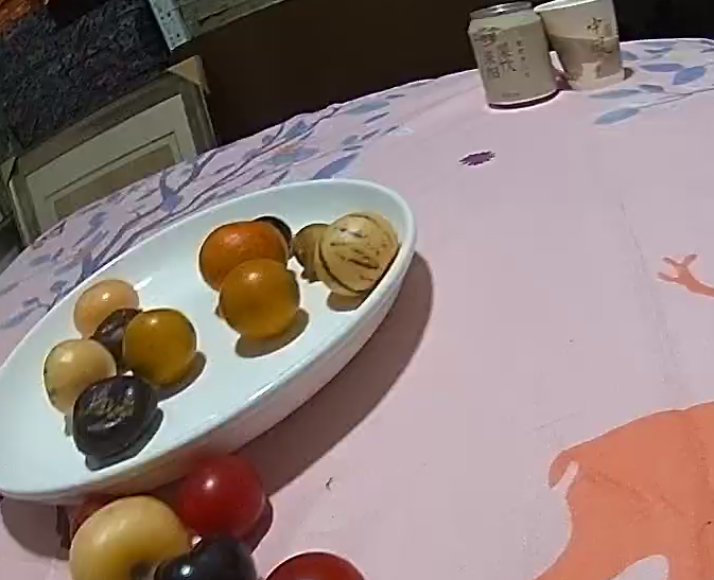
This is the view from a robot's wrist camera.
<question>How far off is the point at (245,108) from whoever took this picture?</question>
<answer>148.8cm</answer>
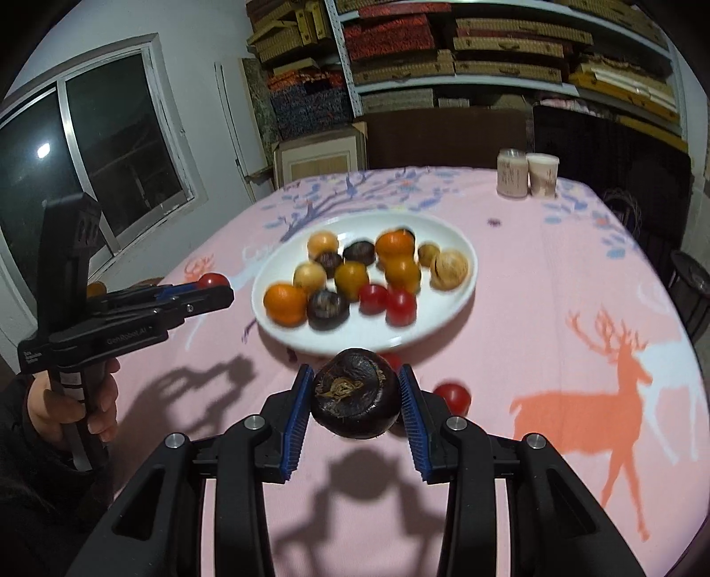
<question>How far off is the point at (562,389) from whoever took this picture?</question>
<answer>17.0cm</answer>
